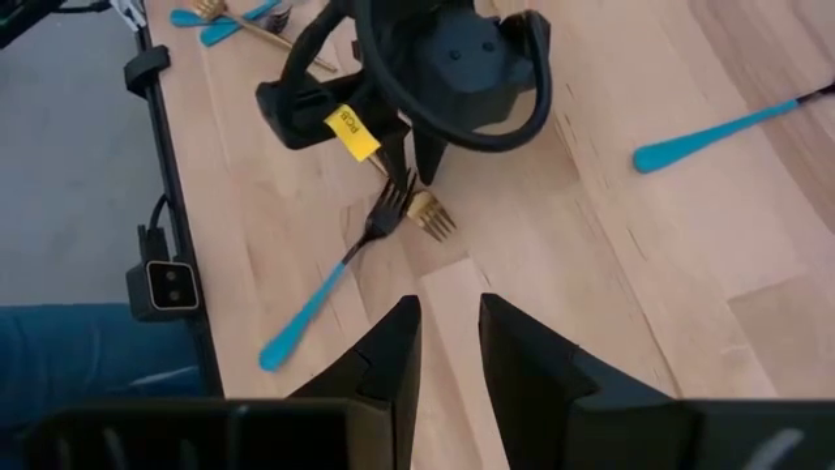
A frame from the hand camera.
To tap the blue handle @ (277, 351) on the edge farthest from the gripper, which edge should the gripper aim for, left or right as seen by the camera? -> left
If I draw an arrow from the blue handle to the gripper, does it point right or left? -> right
